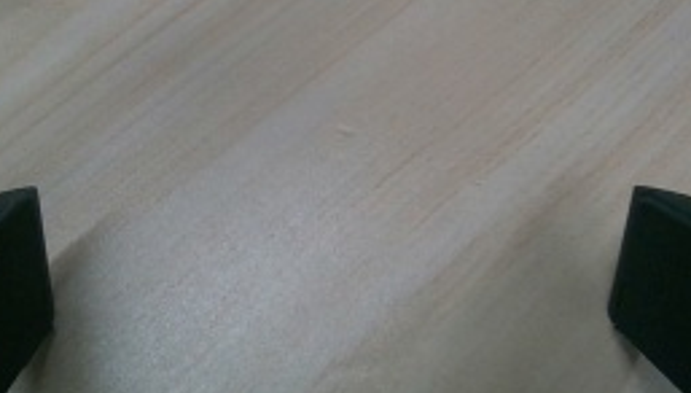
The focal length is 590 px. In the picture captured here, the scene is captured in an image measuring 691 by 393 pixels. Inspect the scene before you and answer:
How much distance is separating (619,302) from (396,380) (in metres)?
0.04

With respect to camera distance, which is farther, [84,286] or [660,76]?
[660,76]

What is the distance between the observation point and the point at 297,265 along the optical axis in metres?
0.13

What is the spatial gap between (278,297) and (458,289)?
40 millimetres

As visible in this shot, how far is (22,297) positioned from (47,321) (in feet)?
0.06

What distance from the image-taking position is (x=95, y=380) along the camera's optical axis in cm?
11.8

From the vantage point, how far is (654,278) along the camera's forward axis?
94mm

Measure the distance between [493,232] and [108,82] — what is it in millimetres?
106

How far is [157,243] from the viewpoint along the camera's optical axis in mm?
133

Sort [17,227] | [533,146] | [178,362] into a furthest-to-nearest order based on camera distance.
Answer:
[533,146], [178,362], [17,227]

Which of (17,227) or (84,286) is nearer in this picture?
(17,227)

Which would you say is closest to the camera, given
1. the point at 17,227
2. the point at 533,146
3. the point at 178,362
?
the point at 17,227

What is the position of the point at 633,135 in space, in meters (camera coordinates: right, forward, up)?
(0.073, 0.159, 0.016)

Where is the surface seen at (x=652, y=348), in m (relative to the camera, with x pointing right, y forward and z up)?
(0.047, 0.097, -0.023)

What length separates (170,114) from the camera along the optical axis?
148 mm

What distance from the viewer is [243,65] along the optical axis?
15.7 centimetres

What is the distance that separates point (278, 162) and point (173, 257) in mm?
35

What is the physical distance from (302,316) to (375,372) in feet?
0.06

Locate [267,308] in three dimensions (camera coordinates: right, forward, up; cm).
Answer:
(-1.8, 12.9, -2.5)

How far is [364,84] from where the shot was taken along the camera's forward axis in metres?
0.16

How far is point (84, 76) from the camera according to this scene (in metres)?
0.15

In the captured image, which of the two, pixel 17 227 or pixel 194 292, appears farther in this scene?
pixel 194 292

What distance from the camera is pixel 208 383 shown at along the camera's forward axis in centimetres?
12.1
